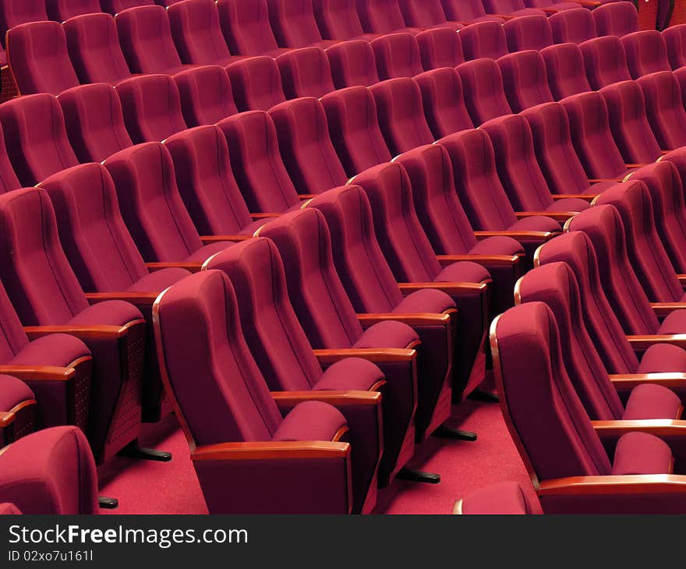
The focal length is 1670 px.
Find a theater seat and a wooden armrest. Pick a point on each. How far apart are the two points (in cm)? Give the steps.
Theater seat: at (245, 413), depth ≈ 463.6 cm
Wooden armrest: at (272, 451), depth ≈ 451.3 cm
Difference in the image plane ≈ 12.3 cm
Depth difference = 463.6 - 451.3 = 12.3 cm
Distance = √(difference in the image plane² + depth difference²) = √(12.3² + 12.3²) = 17.4 cm
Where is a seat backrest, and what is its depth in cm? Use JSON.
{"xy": [542, 397], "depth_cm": 425.0}
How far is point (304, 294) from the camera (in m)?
5.340
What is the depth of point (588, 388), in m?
4.731
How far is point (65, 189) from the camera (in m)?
5.582
